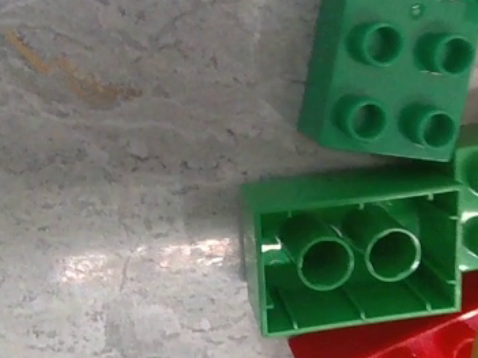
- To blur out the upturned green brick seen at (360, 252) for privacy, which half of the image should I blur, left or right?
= right
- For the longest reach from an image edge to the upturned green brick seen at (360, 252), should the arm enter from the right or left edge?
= left
